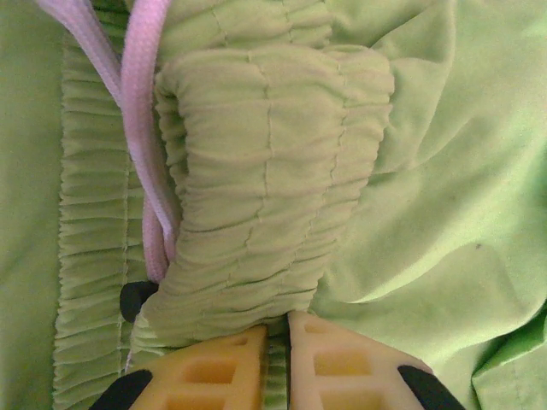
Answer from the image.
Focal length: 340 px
What distance is the pink drawstring @ (x=141, y=103) from the camera at?
A: 3.1cm B: 6.7cm
B
Depth of the gathered waistband @ (x=265, y=171) from the viewer?
A: 12.9cm B: 24.1cm C: 6.9cm D: 44.9cm
C
Has the spot at (x=337, y=19) got more than 20cm of space between it and the camera?
A: Yes B: No
B
Quick one: depth of the spot at (x=78, y=396)?
A: 8.8cm B: 4.4cm
A
is the spot at (x=93, y=204) nearer to camera compared to the spot at (x=401, y=225)
A: No B: Yes
B
Please estimate how far the pink drawstring @ (x=141, y=103) lies from the gathered waistband @ (x=265, y=171).
A: 2.8cm B: 4.5cm C: 7.3cm
A
Please determine whether the spot at (x=500, y=63) is closer to the camera than the spot at (x=170, y=301).
A: Yes B: No
B
Does the spot at (x=421, y=232) sit beyond the 5cm mark from the camera?
A: Yes B: No
A
